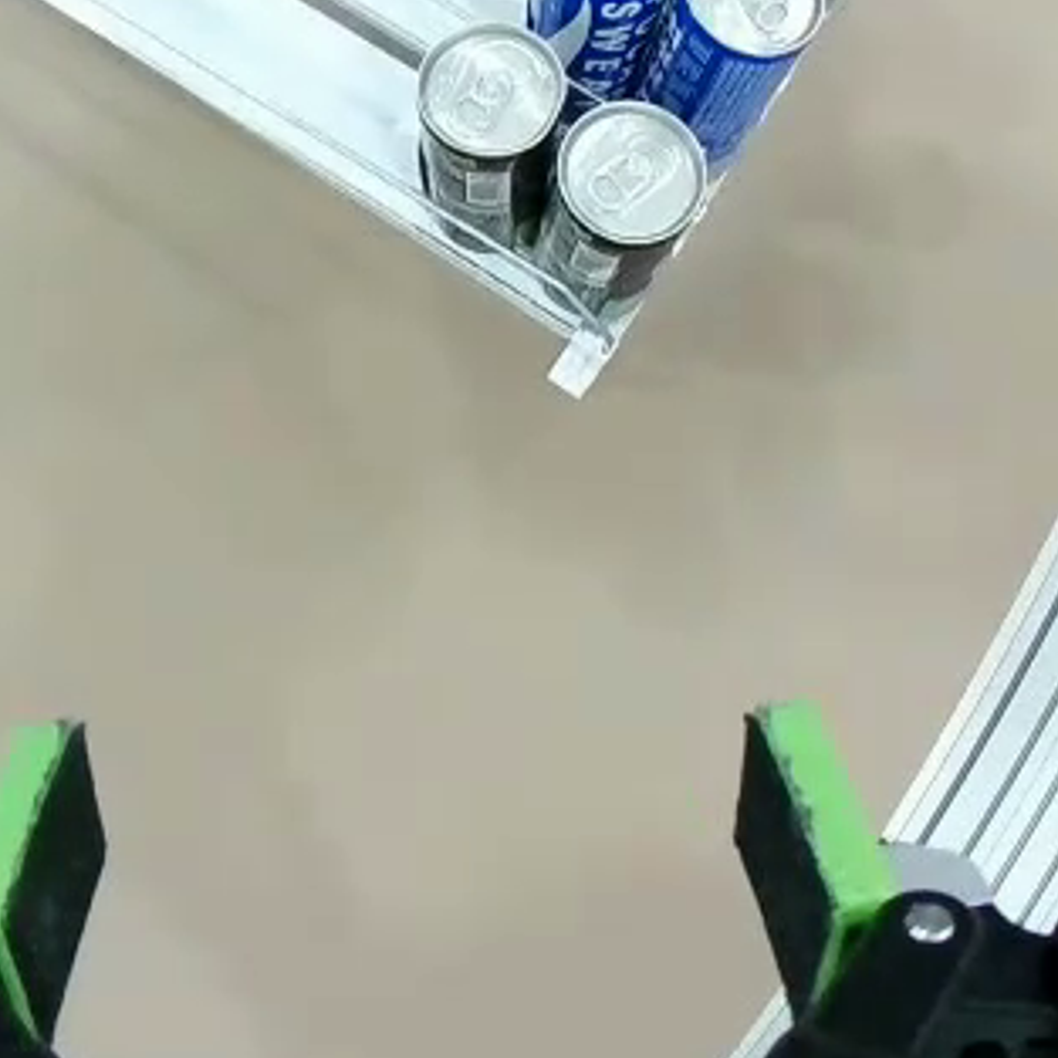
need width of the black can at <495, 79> 1.7in
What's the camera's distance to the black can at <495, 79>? It's 16.4in away.
